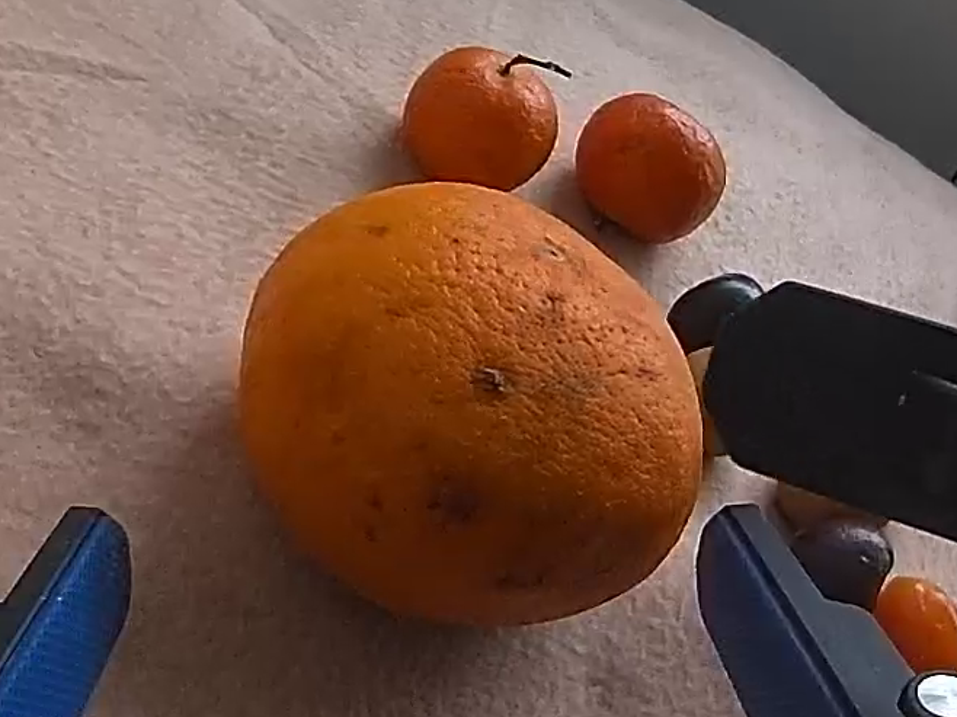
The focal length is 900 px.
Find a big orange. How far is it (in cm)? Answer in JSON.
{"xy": [471, 412], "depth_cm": 10.8}
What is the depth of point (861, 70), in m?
0.488
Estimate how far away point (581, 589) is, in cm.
11.6
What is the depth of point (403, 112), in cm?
21.0
